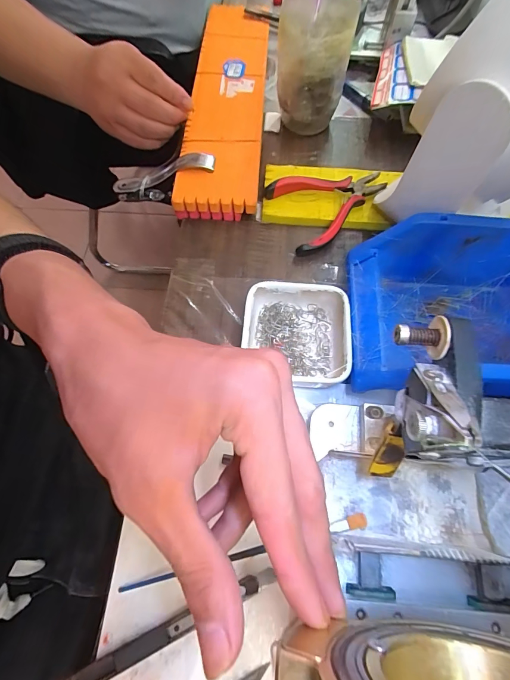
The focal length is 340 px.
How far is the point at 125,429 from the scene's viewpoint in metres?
0.120

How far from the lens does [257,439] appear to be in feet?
0.374

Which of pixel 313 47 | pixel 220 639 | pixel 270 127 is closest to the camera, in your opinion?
pixel 220 639

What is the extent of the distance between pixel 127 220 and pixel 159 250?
0.049 metres

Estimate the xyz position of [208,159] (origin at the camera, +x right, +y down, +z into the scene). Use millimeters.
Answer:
(-45, -178, 333)

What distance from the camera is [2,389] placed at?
31.0 cm

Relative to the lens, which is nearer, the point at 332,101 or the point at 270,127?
the point at 332,101

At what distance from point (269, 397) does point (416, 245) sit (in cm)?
20.0

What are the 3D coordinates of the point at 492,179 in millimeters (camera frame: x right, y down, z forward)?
(153, -103, 212)

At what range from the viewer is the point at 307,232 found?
0.338 metres

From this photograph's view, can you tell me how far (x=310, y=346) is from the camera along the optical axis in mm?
279

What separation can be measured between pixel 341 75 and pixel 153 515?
1.337ft

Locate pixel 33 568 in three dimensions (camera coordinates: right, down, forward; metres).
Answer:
(-0.196, 0.203, 0.311)

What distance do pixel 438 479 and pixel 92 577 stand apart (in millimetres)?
299

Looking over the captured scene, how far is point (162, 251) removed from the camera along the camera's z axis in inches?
16.71

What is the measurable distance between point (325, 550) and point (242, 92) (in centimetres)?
45.7

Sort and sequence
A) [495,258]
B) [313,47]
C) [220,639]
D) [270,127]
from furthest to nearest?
1. [270,127]
2. [313,47]
3. [495,258]
4. [220,639]

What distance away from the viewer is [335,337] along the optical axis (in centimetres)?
28.0

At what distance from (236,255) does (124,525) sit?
23.7cm

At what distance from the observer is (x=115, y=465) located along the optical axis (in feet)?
0.388

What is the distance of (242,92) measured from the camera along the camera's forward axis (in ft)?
1.295

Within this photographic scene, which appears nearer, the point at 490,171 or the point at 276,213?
the point at 490,171
